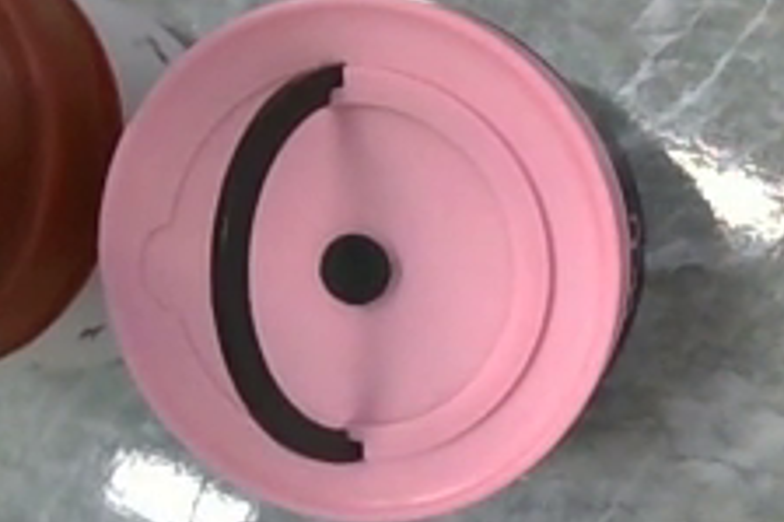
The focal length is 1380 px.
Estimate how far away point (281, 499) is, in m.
0.33
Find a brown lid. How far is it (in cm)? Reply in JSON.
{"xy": [1, 117], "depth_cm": 34.0}
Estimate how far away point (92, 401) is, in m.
0.43
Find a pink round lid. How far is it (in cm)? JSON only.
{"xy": [369, 229], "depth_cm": 31.5}
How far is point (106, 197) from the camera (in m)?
0.32
